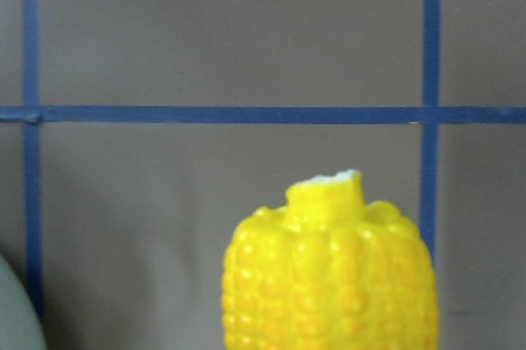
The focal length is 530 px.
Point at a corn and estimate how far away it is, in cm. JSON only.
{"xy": [329, 302], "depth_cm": 10.9}
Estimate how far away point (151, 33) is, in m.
0.339
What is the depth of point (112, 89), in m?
0.345
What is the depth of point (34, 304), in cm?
35.7
